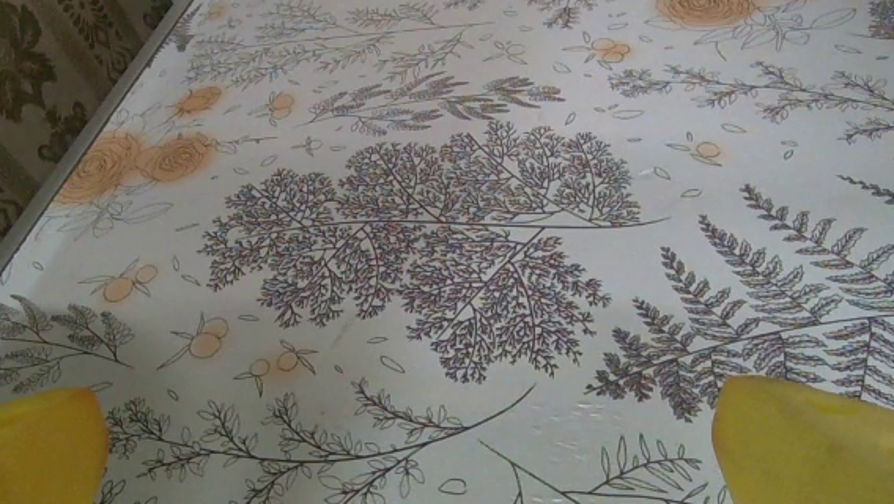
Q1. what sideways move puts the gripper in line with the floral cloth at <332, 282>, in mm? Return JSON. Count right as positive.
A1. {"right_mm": -23}

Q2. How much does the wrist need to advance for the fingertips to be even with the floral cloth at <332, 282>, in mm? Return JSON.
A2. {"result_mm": 103}

